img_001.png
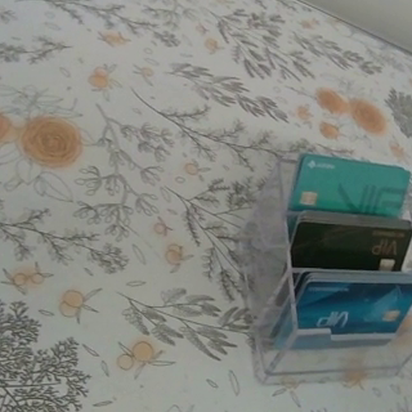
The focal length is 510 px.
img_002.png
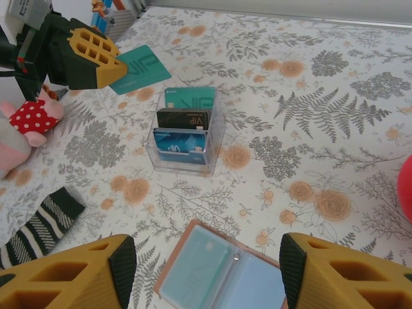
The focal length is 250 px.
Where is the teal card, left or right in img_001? right
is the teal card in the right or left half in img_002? left
